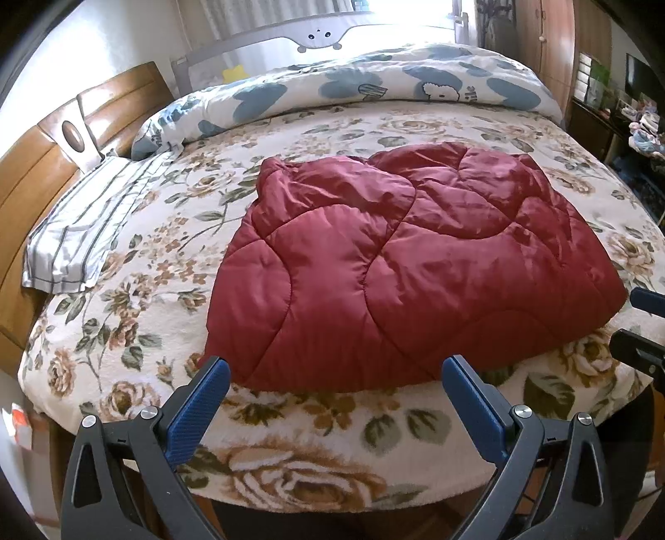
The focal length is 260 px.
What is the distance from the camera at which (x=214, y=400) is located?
3.64 inches

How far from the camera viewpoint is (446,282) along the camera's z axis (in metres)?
0.193

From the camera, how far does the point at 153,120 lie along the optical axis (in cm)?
76.6

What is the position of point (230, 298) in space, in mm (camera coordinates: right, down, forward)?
(-93, 15, 217)

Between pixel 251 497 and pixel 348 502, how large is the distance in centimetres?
9.8

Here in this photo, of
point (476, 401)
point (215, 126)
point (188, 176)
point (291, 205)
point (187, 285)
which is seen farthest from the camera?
point (215, 126)

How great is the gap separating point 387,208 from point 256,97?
0.845m

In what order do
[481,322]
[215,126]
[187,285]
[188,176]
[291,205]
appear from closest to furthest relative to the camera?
[481,322] → [291,205] → [187,285] → [188,176] → [215,126]

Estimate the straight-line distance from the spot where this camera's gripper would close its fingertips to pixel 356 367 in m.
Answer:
0.074

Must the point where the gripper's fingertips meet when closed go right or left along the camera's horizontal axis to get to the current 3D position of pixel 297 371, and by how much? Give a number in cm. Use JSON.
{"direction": "left", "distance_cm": 3.0}

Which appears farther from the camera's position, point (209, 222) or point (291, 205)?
point (209, 222)

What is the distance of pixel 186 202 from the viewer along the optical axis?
536 millimetres

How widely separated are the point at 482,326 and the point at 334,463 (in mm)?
179

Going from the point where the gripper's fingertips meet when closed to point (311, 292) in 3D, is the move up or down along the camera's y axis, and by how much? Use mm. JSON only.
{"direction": "up", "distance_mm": 27}

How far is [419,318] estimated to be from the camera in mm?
187

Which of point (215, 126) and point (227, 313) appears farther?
point (215, 126)

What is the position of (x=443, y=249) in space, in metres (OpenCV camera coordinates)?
(0.093, -0.028, 0.210)

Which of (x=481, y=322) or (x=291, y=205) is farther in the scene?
(x=291, y=205)

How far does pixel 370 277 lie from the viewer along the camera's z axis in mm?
209

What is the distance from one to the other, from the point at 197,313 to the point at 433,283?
1.026 feet

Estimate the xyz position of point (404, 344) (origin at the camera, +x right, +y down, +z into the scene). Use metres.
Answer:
(0.052, 0.047, 0.189)

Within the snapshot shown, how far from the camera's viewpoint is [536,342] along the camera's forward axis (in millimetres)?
191

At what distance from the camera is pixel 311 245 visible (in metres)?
0.236

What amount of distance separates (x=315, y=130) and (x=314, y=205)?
20.24 inches

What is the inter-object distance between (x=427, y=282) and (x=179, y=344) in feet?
1.052

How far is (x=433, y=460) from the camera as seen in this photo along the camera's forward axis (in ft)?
0.609

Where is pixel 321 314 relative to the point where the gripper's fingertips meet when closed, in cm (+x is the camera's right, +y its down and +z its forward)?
(-1.1, -1.0, 6.5)
